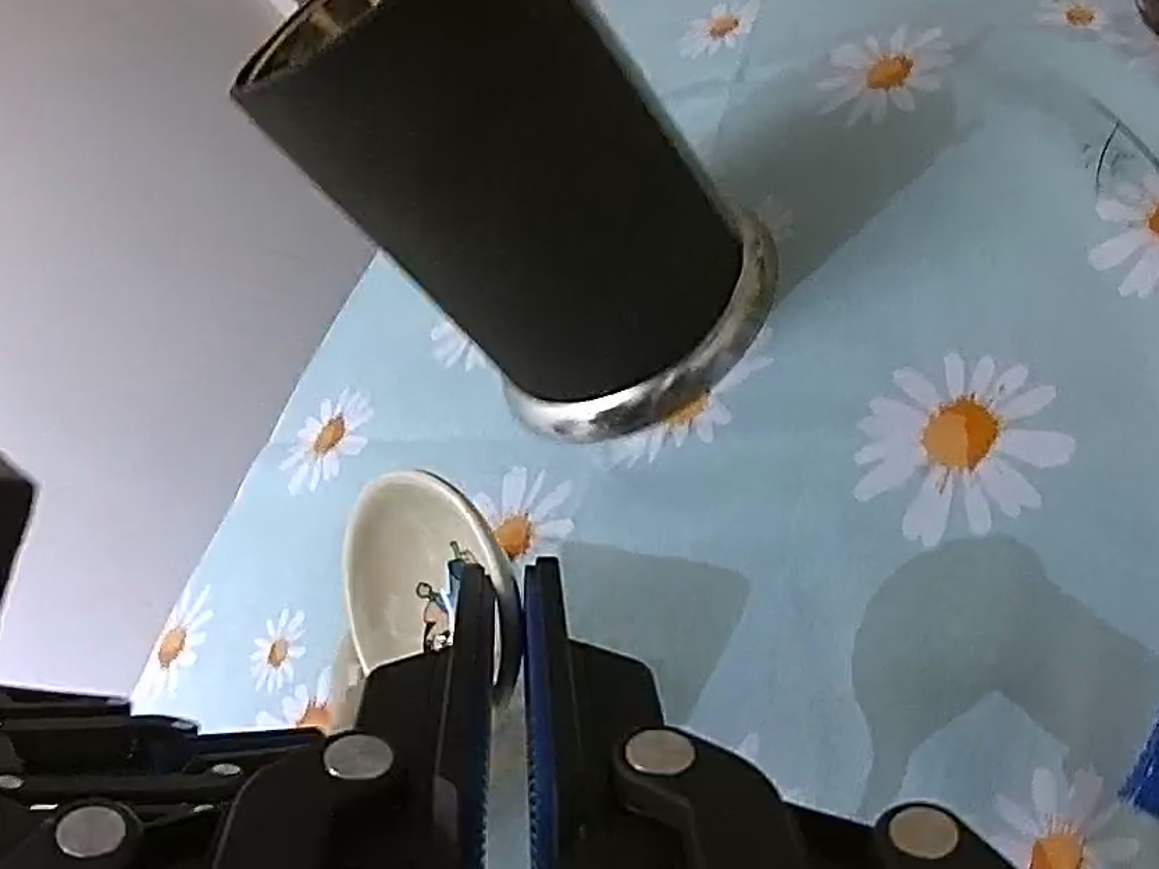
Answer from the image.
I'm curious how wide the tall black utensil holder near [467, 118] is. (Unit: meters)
Around 0.094 m.
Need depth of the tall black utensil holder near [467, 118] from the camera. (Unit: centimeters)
Around 21.9 cm.
